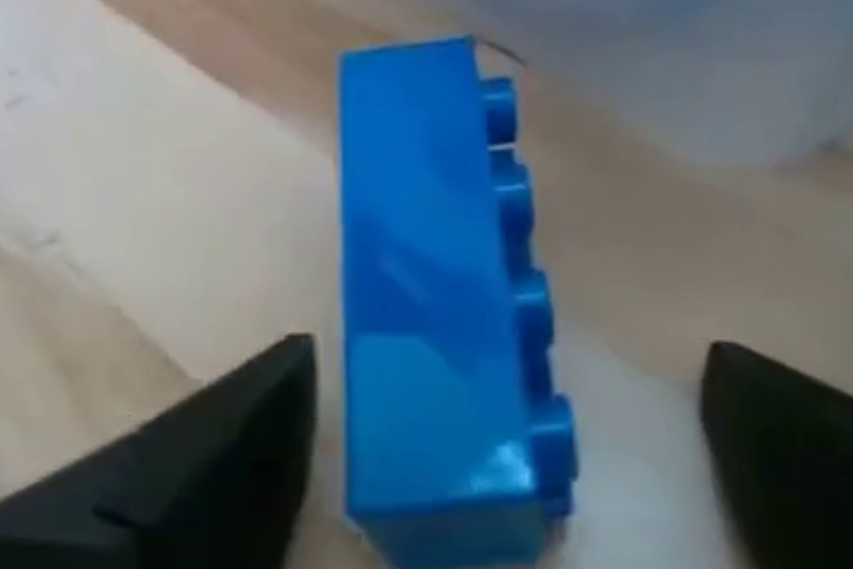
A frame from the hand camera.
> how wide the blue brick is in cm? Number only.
2.4
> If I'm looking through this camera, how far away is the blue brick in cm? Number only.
8.6
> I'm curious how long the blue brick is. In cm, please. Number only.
6.7
